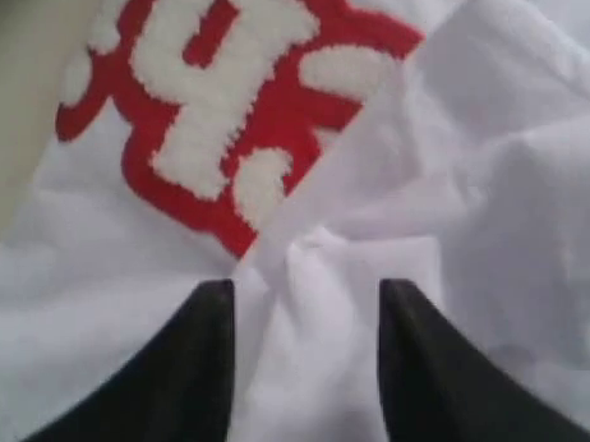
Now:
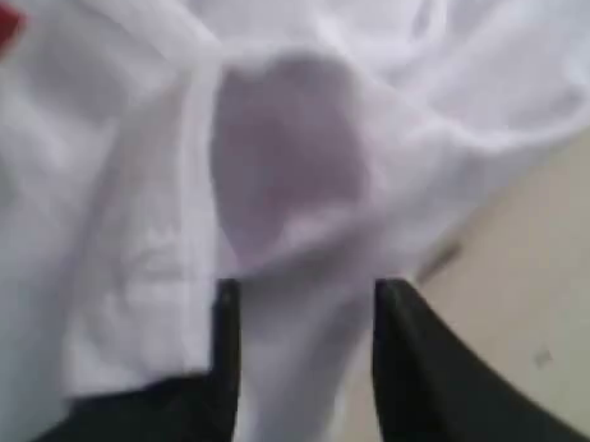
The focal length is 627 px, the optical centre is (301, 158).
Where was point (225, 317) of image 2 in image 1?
on the gripper
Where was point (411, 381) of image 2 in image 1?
on the gripper
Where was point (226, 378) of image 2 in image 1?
on the gripper
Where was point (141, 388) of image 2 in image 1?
on the gripper
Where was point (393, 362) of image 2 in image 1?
on the gripper
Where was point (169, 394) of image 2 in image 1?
on the gripper
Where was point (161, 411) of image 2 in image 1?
on the gripper
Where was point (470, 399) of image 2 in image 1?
on the gripper
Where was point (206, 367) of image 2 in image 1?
on the gripper
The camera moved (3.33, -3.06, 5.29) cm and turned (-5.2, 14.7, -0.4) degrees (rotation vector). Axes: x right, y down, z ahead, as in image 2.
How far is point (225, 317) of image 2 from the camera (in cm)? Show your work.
Match in image 1: it moves with the camera, so can't triangulate
Depth ~ 10.0 cm
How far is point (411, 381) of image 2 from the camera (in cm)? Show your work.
Match in image 1: it moves with the camera, so can't triangulate
Depth ~ 8.7 cm
